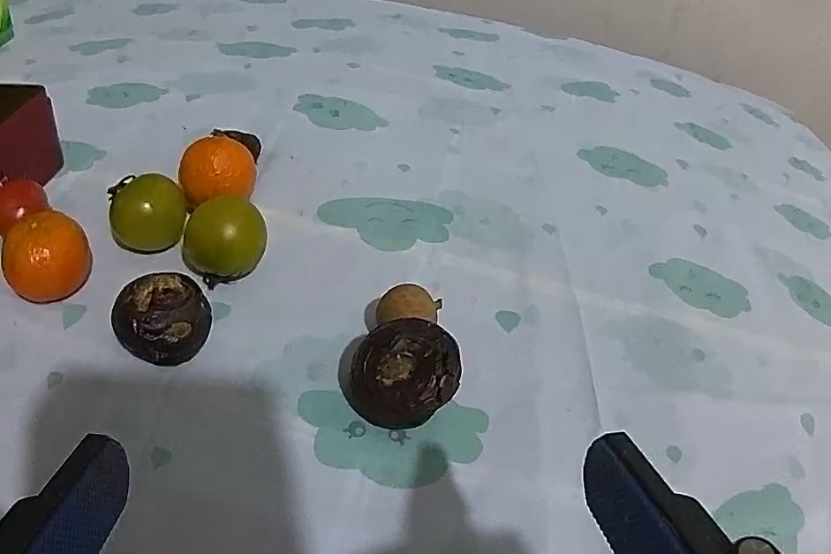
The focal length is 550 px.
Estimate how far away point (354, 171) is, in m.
0.309
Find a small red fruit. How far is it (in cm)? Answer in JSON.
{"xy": [18, 204], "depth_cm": 23.0}
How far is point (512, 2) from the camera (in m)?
0.736
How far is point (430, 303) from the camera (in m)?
0.211
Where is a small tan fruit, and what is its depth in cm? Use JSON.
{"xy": [405, 304], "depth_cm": 20.7}
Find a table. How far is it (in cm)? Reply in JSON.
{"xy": [538, 123], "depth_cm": 38.2}
